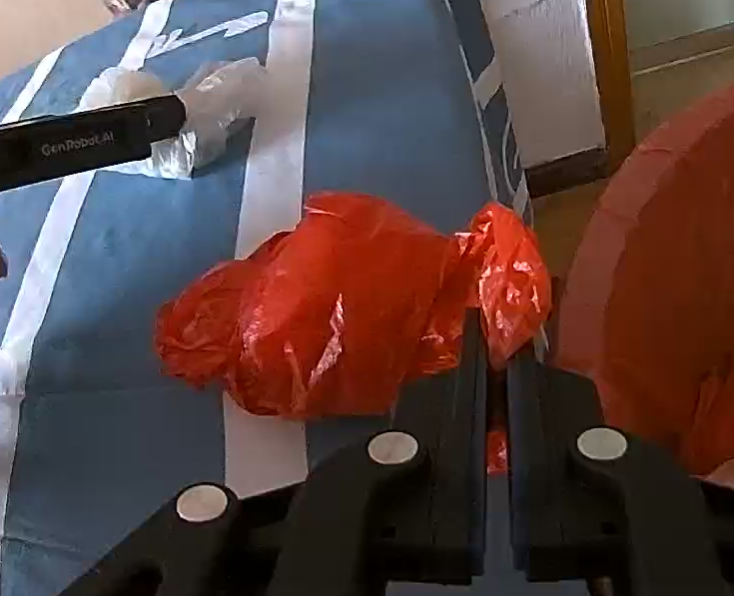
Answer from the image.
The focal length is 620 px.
[request] how far away is point (628, 481) from the camera in this shot
Answer in cm.
[reply] around 7.2 centimeters
[request] What distance is there between point (511, 405) and point (128, 20), in cm?
[reply] around 49.2 centimeters
[request] Could you work out the distance between point (430, 526) and point (341, 324), in cm?
[reply] around 6.7 centimeters
[request] What's the distance from my viewpoint to point (159, 5), in cm?
[reply] around 44.9 centimeters
[request] What's the distance from my viewpoint to point (430, 526), in cm?
[reply] around 7.5 centimeters
